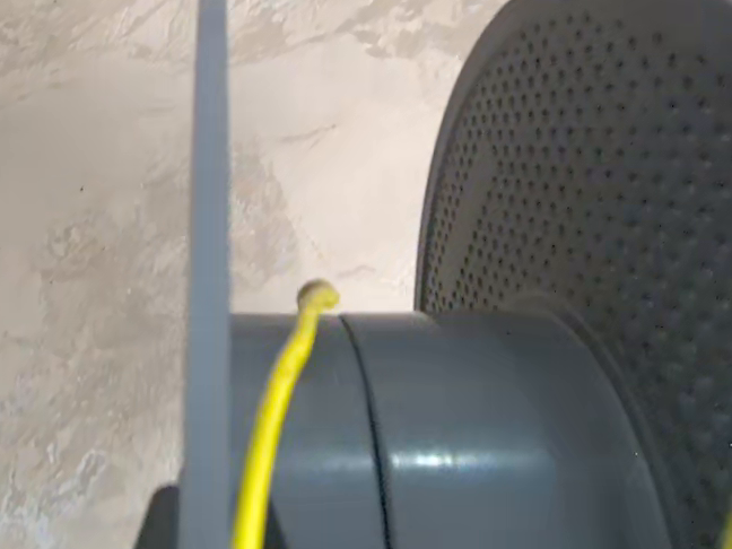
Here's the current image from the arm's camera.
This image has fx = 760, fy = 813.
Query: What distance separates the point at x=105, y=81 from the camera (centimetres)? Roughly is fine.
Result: About 44 centimetres.
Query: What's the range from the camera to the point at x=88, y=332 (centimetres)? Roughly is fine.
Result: About 39 centimetres.
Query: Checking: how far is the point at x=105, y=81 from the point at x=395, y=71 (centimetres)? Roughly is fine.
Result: About 18 centimetres.
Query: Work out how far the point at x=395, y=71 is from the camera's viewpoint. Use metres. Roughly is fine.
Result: About 0.44 metres.
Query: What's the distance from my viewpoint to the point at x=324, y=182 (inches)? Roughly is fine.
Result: About 16 inches.
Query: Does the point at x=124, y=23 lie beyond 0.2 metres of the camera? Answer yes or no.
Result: Yes.
